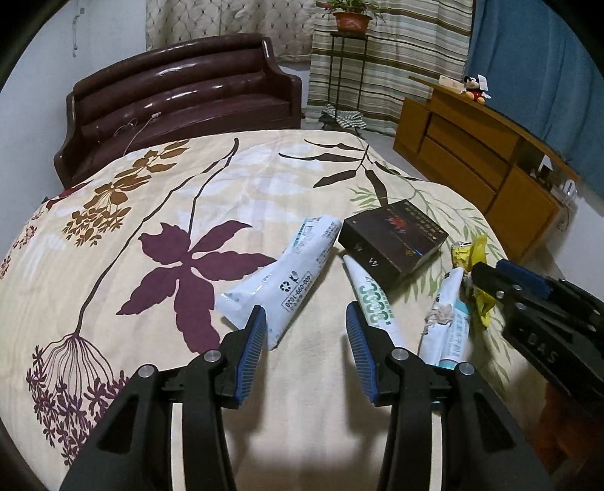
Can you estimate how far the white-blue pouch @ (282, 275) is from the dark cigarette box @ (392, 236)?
82mm

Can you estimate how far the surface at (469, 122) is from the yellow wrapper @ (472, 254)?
1326mm

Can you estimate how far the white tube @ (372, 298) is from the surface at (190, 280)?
130mm

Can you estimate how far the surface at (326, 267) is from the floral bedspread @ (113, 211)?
263mm

